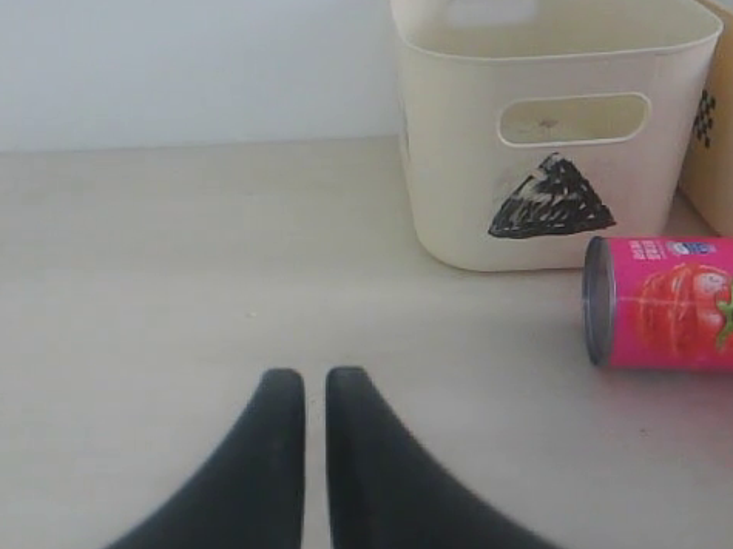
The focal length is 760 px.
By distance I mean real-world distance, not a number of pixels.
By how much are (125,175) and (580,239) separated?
38.3cm

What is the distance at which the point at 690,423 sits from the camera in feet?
1.255

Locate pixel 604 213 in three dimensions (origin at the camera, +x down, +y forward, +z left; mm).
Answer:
(-37, 466, -141)

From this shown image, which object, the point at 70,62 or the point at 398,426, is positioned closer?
the point at 398,426

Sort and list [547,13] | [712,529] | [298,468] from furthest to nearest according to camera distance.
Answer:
1. [547,13]
2. [712,529]
3. [298,468]

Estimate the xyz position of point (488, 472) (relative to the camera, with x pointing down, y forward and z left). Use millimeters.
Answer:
(90, 357, -55)

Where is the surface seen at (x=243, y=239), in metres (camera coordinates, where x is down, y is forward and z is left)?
(-0.025, 0.542, 0.089)

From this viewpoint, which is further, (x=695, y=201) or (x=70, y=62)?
(x=70, y=62)

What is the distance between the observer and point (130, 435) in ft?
1.246

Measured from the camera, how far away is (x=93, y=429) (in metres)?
0.384

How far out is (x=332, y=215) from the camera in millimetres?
571

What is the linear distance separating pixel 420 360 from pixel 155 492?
0.515 feet

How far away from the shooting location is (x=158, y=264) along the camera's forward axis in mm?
517

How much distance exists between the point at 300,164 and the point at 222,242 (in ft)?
0.462

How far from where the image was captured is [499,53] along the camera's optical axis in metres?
0.646

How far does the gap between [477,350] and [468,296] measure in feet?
0.174

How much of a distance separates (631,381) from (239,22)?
1.401 ft

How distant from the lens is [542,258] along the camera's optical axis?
1.589 feet

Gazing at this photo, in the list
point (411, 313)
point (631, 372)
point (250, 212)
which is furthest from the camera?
point (250, 212)

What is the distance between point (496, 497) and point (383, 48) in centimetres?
42.2

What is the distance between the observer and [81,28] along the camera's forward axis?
2.078ft

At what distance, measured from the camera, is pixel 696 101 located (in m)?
0.440

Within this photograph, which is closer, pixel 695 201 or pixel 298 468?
pixel 298 468
